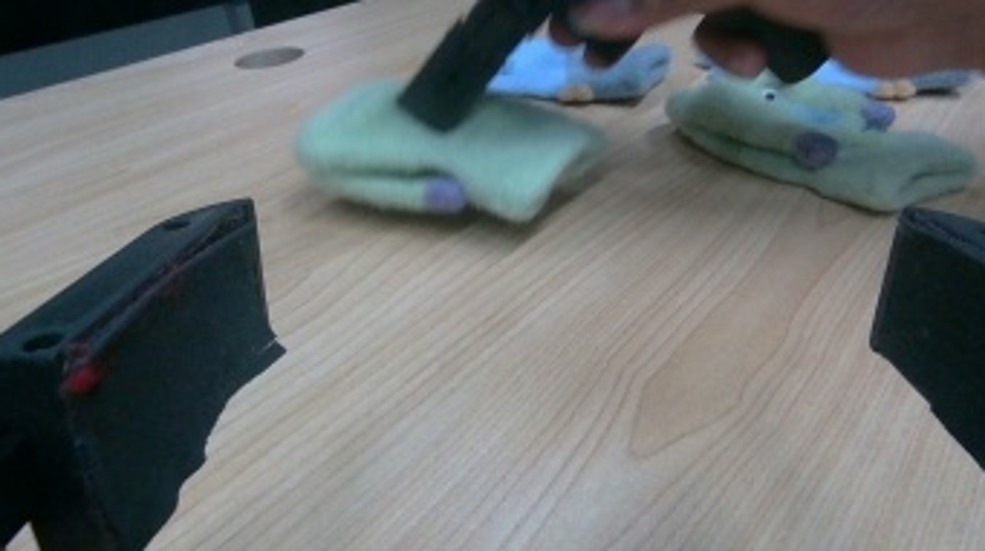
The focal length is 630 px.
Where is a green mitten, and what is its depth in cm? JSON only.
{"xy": [394, 165], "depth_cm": 23.8}
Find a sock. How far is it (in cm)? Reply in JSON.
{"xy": [547, 73], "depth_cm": 36.6}
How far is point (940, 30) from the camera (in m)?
0.182
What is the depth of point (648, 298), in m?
0.203
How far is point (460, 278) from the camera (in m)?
0.218
